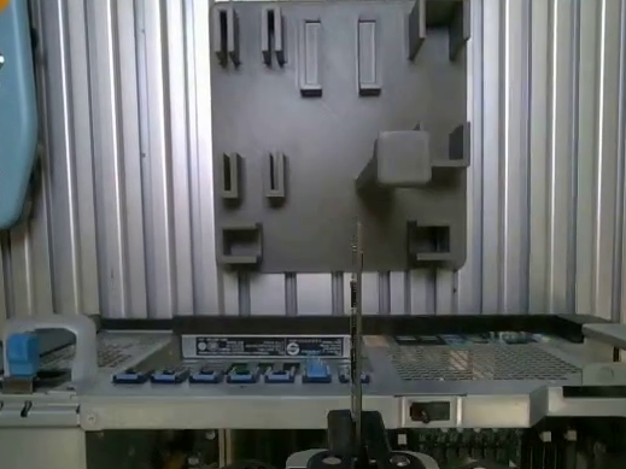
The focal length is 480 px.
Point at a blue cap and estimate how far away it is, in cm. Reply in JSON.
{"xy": [23, 355], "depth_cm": 23.7}
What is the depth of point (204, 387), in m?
0.248
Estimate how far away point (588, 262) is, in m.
0.400
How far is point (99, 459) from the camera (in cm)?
25.3
